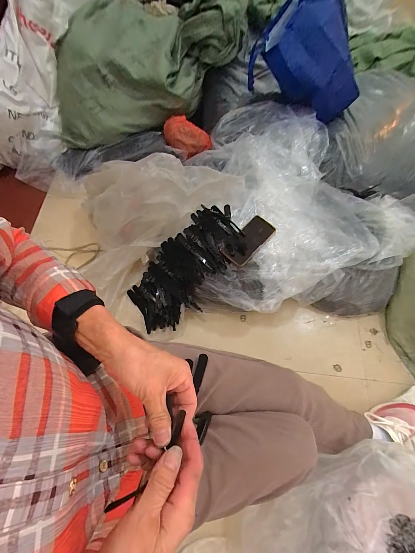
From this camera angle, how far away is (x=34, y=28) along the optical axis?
798mm

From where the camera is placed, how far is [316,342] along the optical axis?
784 millimetres

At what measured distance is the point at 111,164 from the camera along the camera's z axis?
766 millimetres

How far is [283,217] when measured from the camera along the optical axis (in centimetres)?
76.6

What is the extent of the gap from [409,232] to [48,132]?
128.2cm

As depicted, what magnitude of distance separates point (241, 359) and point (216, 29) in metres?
1.33

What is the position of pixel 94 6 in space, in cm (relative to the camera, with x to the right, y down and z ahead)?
(-33.1, -76.4, 78.3)

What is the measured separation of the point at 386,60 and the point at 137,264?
164.4 cm

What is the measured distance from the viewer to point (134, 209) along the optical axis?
2.282ft

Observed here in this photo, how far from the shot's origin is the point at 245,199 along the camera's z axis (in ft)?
2.59

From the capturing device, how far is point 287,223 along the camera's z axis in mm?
757

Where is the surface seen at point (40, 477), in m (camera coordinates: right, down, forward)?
(-0.110, 0.134, 0.137)

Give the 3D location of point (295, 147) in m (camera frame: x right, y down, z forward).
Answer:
(0.299, -0.435, 0.953)

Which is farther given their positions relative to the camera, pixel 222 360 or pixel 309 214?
pixel 309 214

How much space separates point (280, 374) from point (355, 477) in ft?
0.94

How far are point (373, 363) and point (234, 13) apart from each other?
1.37m

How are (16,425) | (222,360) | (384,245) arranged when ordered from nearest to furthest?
(16,425) < (222,360) < (384,245)

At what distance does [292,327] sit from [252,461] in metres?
0.52

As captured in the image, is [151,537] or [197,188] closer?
[151,537]

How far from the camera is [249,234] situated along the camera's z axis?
731 mm

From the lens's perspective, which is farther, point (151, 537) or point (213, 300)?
point (213, 300)

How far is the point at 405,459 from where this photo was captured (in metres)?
0.47

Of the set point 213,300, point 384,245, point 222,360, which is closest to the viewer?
point 222,360
